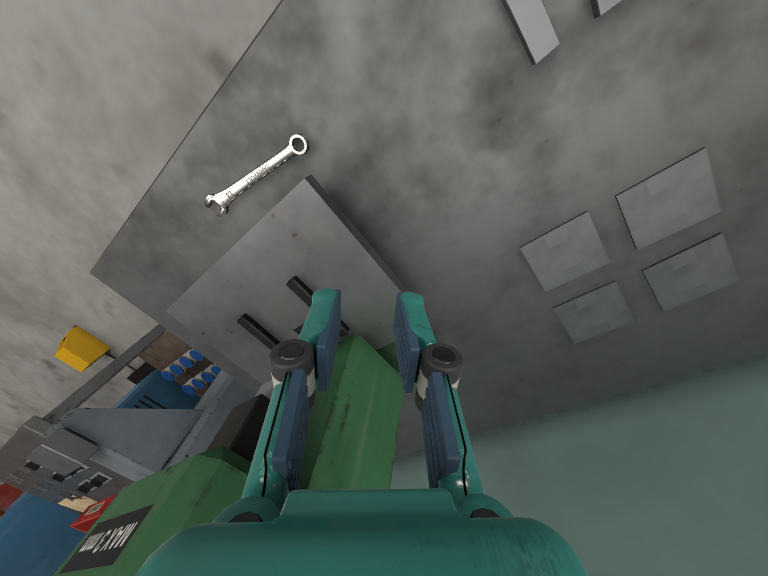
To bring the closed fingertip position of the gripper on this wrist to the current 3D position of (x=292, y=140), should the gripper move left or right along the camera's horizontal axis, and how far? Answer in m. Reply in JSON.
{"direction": "left", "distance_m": 0.096}

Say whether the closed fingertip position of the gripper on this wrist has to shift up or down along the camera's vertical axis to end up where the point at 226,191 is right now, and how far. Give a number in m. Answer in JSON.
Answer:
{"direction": "up", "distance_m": 0.143}

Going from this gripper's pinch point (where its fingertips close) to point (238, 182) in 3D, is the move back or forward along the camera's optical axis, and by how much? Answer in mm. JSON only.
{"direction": "forward", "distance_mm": 219}

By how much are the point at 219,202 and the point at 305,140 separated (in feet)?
0.493

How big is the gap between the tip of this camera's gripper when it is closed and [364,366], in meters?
0.221

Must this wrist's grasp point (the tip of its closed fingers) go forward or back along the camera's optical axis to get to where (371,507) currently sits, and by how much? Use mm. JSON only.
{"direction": "back", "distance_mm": 83}

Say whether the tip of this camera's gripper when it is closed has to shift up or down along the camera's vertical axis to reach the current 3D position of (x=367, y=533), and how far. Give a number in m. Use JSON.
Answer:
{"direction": "down", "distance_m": 0.021}

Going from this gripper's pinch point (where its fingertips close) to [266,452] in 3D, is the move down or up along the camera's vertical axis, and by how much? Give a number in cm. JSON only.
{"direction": "down", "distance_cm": 2.1}

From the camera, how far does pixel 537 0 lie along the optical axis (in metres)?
0.233

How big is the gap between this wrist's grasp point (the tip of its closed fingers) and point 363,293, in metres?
0.209

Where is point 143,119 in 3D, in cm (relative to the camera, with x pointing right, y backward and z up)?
(-98.4, -114.9, 69.0)

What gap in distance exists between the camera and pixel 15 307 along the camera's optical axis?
6.189 feet

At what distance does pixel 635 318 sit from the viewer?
1.295ft

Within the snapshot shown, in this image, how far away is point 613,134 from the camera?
0.936 feet

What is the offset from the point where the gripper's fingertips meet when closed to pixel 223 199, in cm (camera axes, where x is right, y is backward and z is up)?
(-20.3, -23.4, 13.5)

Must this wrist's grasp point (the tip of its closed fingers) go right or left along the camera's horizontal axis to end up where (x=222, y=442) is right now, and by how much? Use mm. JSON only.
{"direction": "left", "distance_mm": 131}

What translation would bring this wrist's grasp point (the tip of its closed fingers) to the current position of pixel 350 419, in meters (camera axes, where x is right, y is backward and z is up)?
(-0.026, -0.147, -0.113)

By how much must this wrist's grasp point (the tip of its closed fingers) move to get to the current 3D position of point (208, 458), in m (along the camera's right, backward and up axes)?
(-0.103, -0.042, -0.089)
